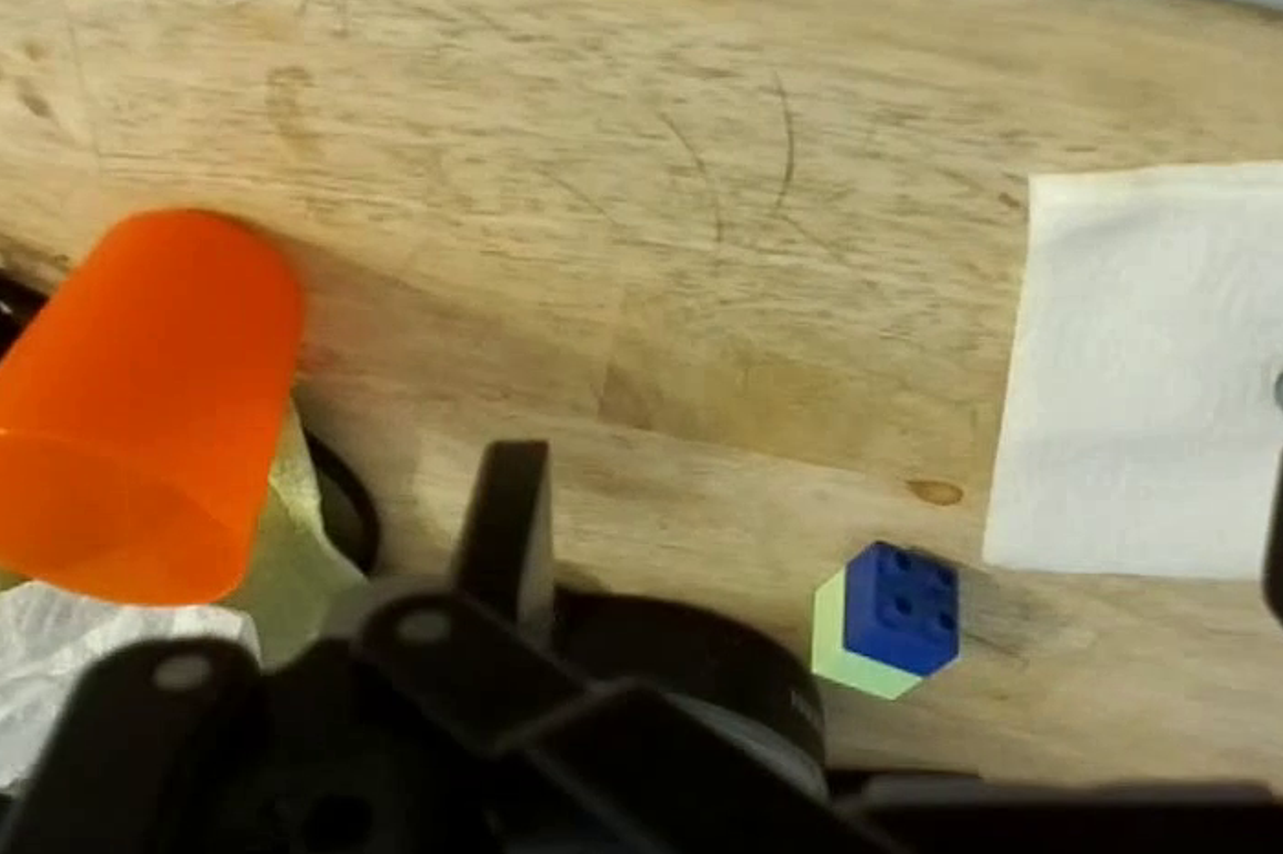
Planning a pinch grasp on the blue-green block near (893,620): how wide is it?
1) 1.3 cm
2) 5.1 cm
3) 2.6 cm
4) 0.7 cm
2
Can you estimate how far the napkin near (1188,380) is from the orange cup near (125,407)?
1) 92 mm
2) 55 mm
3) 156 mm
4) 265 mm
4
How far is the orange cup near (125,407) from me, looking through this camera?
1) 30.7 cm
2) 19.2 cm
1
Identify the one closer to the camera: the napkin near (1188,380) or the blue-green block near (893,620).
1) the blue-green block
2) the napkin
2
